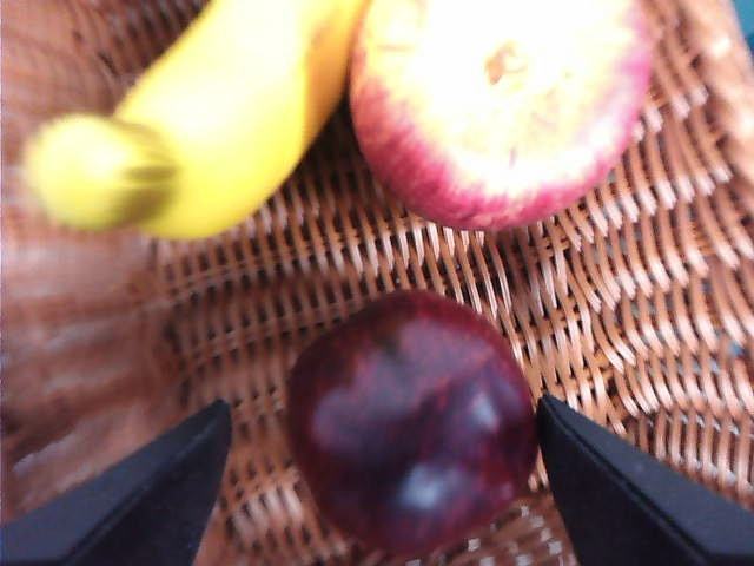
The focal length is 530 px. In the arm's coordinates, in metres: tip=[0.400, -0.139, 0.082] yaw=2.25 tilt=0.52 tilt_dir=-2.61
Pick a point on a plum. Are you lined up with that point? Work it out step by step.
Plum: pixel (412, 422)
Spot straight below the gripper: (390, 412)
Error right in the picture ≈ 0.003 m
Error up in the picture ≈ -0.001 m
Picture right, in the arm's axes = (cos(yaw), sin(yaw)) = (cos(2.25), sin(2.25)) = (-0.628, 0.778)
Picture up, in the arm's axes = (-sin(yaw), cos(yaw)) = (-0.778, -0.628)
Move = error right × picture right + error up × picture up = 0.003 × (-0.628, 0.778) + (-0.001) × (-0.778, -0.628) = (-0.001, 0.003) m
Target = tip + move = (0.400, -0.139) + (-0.001, 0.003) = (0.399, -0.136) m
Distance to move = √((-0.001)² + 0.003²) = 0.003 m
Lined up (within 0.02 m)? 0.003 < 0.02, so yes
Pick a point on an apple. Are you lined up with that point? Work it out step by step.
Apple: pixel (502, 107)
Spot straight below the gripper: (390, 412)
Error right in the picture ≈ 0.022 m
Error up in the picture ≈ 0.064 m
Picture right, in the arm's axes = (cos(yaw), sin(yaw)) = (cos(2.25), sin(2.25)) = (-0.628, 0.778)
Picture up, in the arm's axes = (-sin(yaw), cos(yaw)) = (-0.778, -0.628)
Move = error right × picture right + error up × picture up = 0.022 × (-0.628, 0.778) + 0.064 × (-0.778, -0.628) = (-0.064, -0.023) m
Target = tip + move = (0.400, -0.139) + (-0.064, -0.023) = (0.336, -0.162) m
Distance to move = √((-0.064)² + (-0.023)²) = 0.068 m
Lined up (within 0.02 m)? 0.068 ≥ 0.02, so no
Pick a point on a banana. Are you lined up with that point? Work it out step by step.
Banana: pixel (187, 131)
Spot straight below the gripper: (390, 412)
Error right in the picture ≈ -0.041 m
Error up in the picture ≈ 0.053 m
Picture right, in the arm's axes = (cos(yaw), sin(yaw)) = (cos(2.25), sin(2.25)) = (-0.628, 0.778)
Picture up, in the arm's axes = (-sin(yaw), cos(yaw)) = (-0.778, -0.628)
Move = error right × picture right + error up × picture up = -0.041 × (-0.628, 0.778) + 0.053 × (-0.778, -0.628) = (-0.015, -0.065) m
Target = tip + move = (0.400, -0.139) + (-0.015, -0.065) = (0.385, -0.204) m
Distance to move = √((-0.015)² + (-0.065)²) = 0.067 m
Lined up (within 0.02 m)? 0.067 ≥ 0.02, so no
